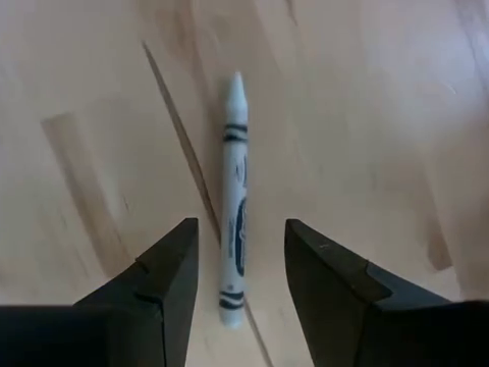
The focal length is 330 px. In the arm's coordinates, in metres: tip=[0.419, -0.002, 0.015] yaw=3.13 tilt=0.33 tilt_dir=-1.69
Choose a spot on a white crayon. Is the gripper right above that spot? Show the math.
White crayon: at (234, 204)
Where the gripper would land: (245, 232)
Offset right in the image ≈ -0.004 m
Offset up in the image ≈ 0.010 m
Image right, in the arm's axes = (cos(yaw), sin(yaw)) = (cos(3.13), sin(3.13)) = (-1.000, 0.012)
Image up, in the arm's axes = (-sin(yaw), cos(yaw)) = (-0.012, -1.000)
Move = offset right × image right + offset up × image up = -0.004 × (-1.000, 0.012) + 0.010 × (-0.012, -1.000) = (0.004, -0.010) m
Goal = tip + move = (0.419, -0.002) + (0.004, -0.010) = (0.423, -0.012) m
Length of the move = √(0.004² + (-0.010)²) = 0.011 m
Lined up (within 0.02 m)? 0.011 < 0.02, so yes
